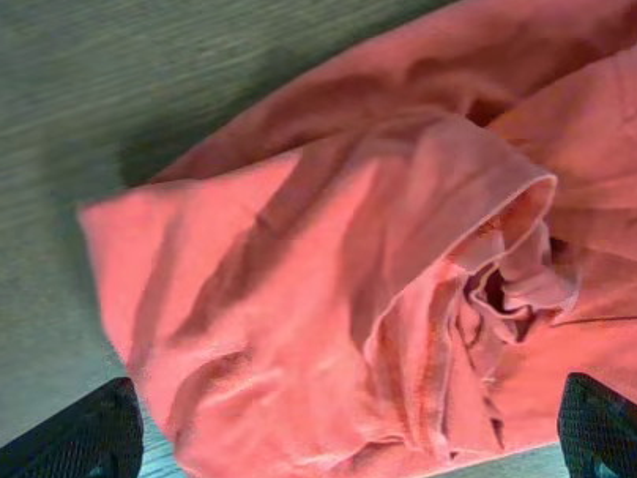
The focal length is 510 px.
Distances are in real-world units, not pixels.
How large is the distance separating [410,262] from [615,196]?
4.17 inches

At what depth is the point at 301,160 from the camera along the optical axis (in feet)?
0.692

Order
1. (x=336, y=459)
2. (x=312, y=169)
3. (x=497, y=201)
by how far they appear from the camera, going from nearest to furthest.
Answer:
1. (x=497, y=201)
2. (x=312, y=169)
3. (x=336, y=459)

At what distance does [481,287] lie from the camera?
0.217 metres

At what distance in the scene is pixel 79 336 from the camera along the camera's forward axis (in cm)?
27.7

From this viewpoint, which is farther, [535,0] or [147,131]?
[147,131]

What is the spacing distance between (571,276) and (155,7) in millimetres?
235

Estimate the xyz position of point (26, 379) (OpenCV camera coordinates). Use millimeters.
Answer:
(-154, 74, 283)

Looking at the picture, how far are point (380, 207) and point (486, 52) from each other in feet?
0.317

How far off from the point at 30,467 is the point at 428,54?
221mm

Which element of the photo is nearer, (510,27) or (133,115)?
(510,27)

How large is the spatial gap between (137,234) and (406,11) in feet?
0.521

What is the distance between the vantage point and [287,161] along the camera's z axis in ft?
0.693

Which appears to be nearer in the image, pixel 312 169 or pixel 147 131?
pixel 312 169

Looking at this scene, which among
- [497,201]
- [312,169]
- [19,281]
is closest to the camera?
[497,201]

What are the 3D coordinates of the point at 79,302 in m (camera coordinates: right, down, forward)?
(-0.122, 0.032, 0.273)

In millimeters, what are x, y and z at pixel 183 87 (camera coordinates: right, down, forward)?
(-65, -73, 250)

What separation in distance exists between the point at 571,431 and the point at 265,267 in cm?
13.8

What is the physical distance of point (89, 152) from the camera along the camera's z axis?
25.8 centimetres

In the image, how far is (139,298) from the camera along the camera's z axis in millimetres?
222

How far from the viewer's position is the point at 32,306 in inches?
10.82

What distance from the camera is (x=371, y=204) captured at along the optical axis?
199mm

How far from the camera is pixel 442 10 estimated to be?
0.748 feet
